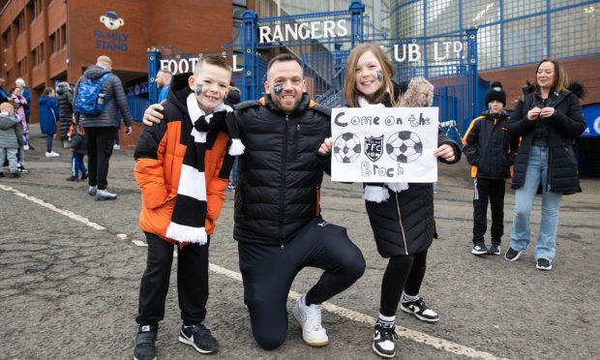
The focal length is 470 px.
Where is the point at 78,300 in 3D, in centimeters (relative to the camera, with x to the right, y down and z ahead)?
(-163, 89, 346)

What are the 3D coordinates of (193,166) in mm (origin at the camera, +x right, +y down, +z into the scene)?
(-640, -78, 2820)

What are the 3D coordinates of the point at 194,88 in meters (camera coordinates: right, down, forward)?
(-0.66, -0.57, 2.92)

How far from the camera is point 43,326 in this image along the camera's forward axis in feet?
9.96

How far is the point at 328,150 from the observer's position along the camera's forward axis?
2.97 m

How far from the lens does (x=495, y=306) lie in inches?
140

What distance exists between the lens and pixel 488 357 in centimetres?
276

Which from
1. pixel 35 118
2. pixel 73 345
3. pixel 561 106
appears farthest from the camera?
pixel 35 118

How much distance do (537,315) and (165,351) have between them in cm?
258

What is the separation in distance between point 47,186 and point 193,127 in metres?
6.75

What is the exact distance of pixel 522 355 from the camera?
9.16 ft

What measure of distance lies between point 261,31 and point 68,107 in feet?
16.2

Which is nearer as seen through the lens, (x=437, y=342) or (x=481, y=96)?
(x=437, y=342)

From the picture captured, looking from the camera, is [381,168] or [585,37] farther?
[585,37]

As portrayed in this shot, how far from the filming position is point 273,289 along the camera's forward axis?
9.82 ft

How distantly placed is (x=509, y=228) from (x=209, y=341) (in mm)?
5212

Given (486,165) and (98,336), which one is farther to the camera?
(486,165)

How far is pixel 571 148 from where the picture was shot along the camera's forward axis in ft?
15.0

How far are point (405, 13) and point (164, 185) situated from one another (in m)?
19.3

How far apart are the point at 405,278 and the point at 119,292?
2.18m

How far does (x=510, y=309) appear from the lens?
3.51m

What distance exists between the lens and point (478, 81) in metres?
11.8

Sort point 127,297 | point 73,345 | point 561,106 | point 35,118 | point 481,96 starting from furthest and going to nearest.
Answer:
point 35,118 > point 481,96 > point 561,106 > point 127,297 > point 73,345
